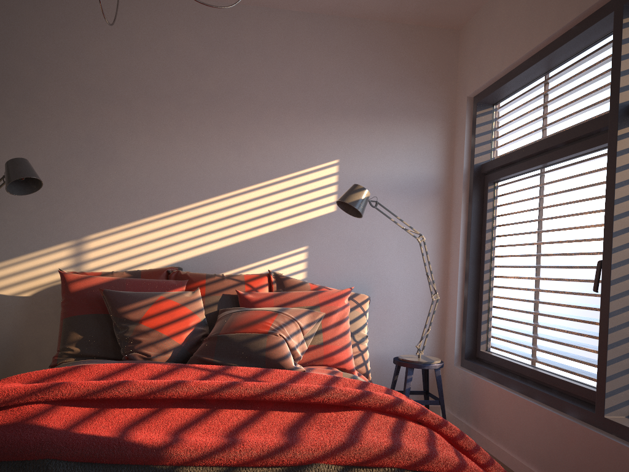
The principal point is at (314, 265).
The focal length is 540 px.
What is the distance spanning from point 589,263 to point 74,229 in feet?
10.5

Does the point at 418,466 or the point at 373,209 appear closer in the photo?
the point at 418,466

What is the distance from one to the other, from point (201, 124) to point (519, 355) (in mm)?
2622

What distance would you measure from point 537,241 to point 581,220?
0.42 meters

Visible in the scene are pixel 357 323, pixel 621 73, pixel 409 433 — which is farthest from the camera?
pixel 357 323

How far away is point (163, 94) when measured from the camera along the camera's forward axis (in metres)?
3.80

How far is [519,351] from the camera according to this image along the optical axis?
3355mm

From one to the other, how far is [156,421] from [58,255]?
233 centimetres

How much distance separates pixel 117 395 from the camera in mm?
1823

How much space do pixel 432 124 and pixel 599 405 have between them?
7.84ft

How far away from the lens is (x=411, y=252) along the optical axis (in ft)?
13.3

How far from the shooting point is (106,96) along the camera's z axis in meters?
3.74

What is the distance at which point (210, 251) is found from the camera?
384 centimetres

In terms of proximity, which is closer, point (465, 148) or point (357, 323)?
point (357, 323)

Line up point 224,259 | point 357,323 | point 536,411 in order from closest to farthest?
point 536,411
point 357,323
point 224,259

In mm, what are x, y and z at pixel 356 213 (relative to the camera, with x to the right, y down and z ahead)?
(272, -339, 3520)

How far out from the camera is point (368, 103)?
13.1ft

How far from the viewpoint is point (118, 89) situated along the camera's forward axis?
375 cm

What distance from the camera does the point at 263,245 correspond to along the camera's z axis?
3.90 metres

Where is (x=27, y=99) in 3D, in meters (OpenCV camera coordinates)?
(-1.94, -1.12, 3.67)

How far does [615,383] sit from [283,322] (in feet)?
5.31

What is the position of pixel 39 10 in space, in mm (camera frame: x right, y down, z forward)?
(-1859, -1729, 3678)

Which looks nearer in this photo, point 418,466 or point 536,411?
point 418,466
